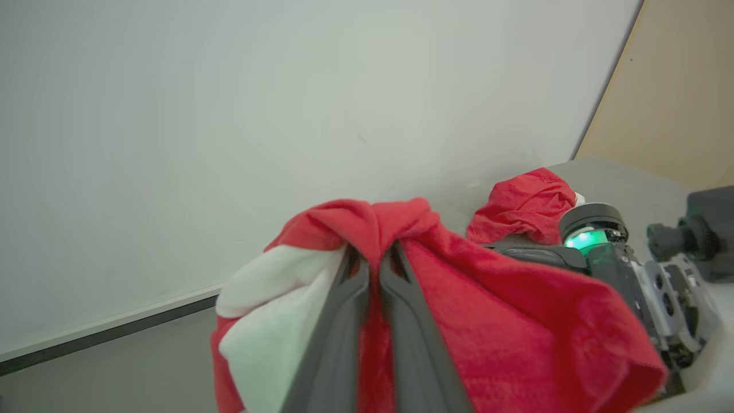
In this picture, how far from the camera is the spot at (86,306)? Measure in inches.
23.6

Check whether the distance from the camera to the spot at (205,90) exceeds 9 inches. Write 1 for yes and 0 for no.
1

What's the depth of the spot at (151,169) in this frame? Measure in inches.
21.6

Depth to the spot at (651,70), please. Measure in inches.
44.9

